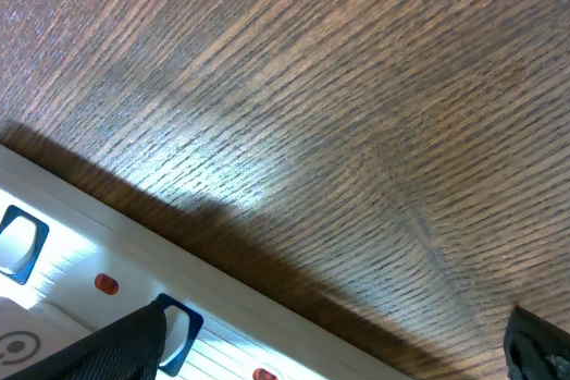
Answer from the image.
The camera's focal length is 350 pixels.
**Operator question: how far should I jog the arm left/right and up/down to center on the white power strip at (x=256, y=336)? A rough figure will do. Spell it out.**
left two centimetres and down one centimetre

